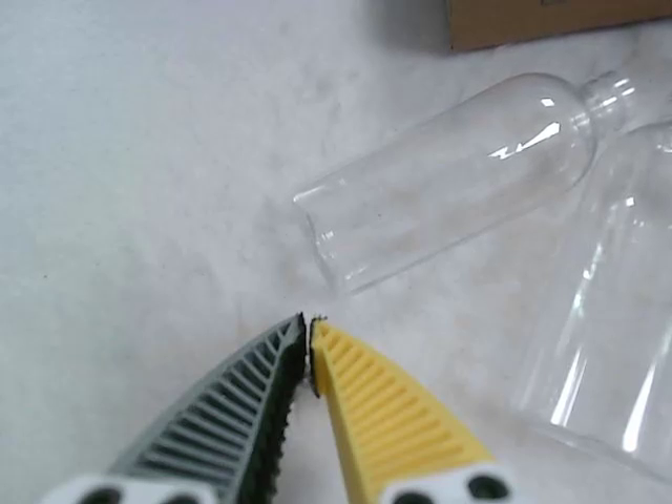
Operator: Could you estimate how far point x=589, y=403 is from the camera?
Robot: ~13.8 centimetres
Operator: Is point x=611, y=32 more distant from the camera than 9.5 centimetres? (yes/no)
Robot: yes
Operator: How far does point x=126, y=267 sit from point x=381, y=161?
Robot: ~11.7 centimetres
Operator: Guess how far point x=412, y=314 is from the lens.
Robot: ~16.2 centimetres
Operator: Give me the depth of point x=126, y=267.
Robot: ~20.3 centimetres
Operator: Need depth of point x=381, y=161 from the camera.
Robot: ~18.5 centimetres
